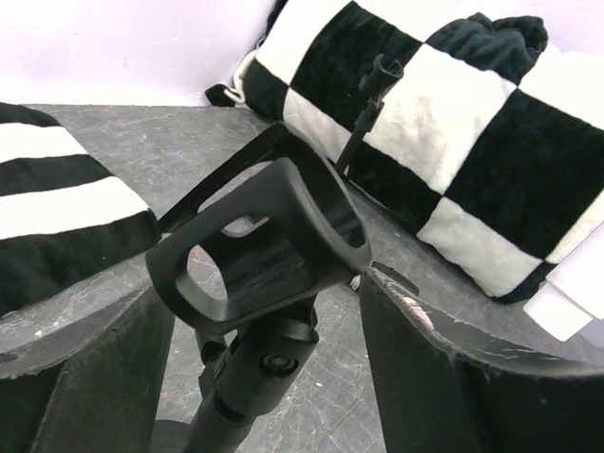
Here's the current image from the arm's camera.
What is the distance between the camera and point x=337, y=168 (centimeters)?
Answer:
57.0
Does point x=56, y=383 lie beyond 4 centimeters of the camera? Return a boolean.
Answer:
true
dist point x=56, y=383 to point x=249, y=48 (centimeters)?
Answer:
75.8
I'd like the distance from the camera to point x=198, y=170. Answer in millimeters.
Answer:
535
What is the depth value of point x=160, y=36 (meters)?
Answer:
0.595
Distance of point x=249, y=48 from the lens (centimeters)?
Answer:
73.3
